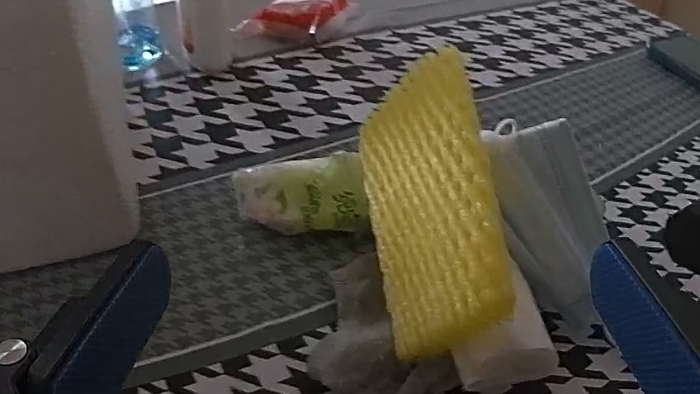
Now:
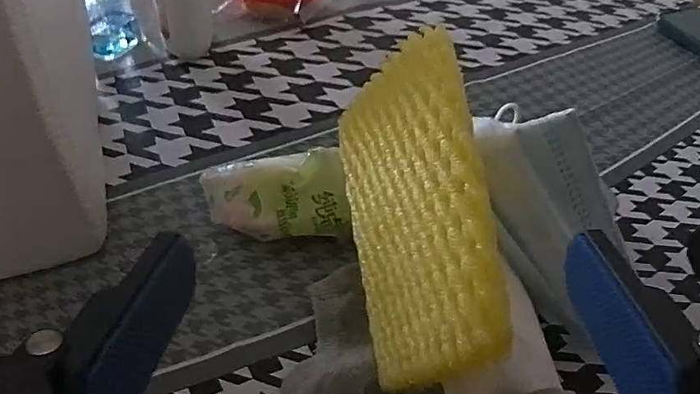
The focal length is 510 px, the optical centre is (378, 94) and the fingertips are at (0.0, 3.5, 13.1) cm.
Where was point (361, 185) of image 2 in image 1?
[380, 182]
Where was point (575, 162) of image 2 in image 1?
[569, 169]
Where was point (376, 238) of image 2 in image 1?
[395, 225]
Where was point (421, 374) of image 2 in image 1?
[435, 335]
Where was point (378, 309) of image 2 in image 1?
[396, 286]
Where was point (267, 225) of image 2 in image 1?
[292, 220]
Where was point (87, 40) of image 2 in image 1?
[118, 50]
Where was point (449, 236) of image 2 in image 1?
[461, 216]
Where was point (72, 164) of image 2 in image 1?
[116, 163]
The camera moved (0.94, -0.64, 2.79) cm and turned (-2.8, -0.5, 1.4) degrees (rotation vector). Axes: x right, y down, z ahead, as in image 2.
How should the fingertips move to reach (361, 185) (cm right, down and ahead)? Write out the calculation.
Same point in image 1: (380, 182)
Lens distortion: small
Corrected for the turn = (380, 182) rotated by (2.8, 0.5, -1.4) degrees = (386, 156)
Parallax in y = 156 - 185 = -29 px
Pixels from centre = 156 - 94 = 62 px
Depth = (focal length * move down - pixels from centre * move ahead) / parallax = (510 * (-0.64) - 62 * 2.79) / (-29) = (-326.4 - 172.98) / (-29) = -499.38 / (-29) = 17.2 cm
Right of the camera = (x - centre x) * depth / focal length = (361 - 378) * 17.2 / 510 = -0.6 cm
Down from the camera = (y - centre y) * depth / focal length = (185 - 94) * 17.2 / 510 = 3.1 cm
Offset = (right, down, depth) - fingertips = (-0.6, 3.1, 17.2) - (0.0, 3.5, 13.1) = (-0.6, -0.4, 4.1) cm
Would closing now pinch that exact spot? no
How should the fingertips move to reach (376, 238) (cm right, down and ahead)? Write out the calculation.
Same point in image 1: (395, 225)
Lens distortion: small
Corrected for the turn = (395, 225) rotated by (2.8, 0.5, -1.4) degrees = (402, 198)
Parallax in y = 198 - 238 = -40 px
Pixels from centre = 198 - 94 = 104 px
Depth = (focal length * move down - pixels from centre * move ahead) / parallax = (510 * (-0.64) - 104 * 2.79) / (-40) = (-326.4 - 290.16) / (-40) = -616.56 / (-40) = 15.4 cm
Right of the camera = (x - centre x) * depth / focal length = (376 - 378) * 15.4 / 510 = -0.1 cm
Down from the camera = (y - centre y) * depth / focal length = (238 - 94) * 15.4 / 510 = 4.3 cm
Offset = (right, down, depth) - fingertips = (-0.1, 4.3, 15.4) - (0.0, 3.5, 13.1) = (-0.1, 0.8, 2.3) cm
Would closing now pinch that exact spot? no
